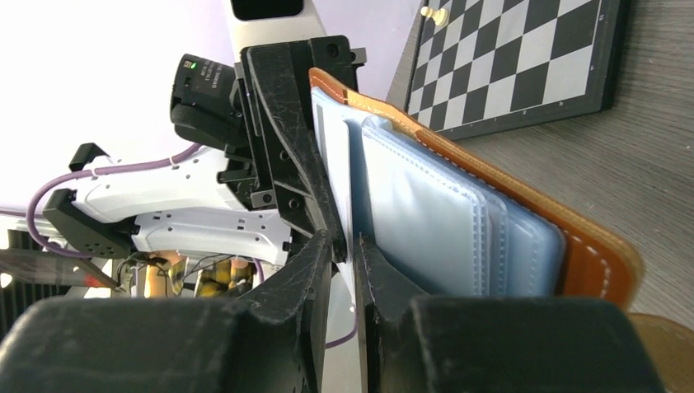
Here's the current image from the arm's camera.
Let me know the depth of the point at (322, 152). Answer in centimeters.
16.9 centimeters
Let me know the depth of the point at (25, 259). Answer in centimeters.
70.9 centimeters
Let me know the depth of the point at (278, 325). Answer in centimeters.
4.4 centimeters
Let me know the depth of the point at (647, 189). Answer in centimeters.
21.2 centimeters
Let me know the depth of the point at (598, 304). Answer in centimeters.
3.4 centimeters
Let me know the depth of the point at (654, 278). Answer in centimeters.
19.9 centimeters
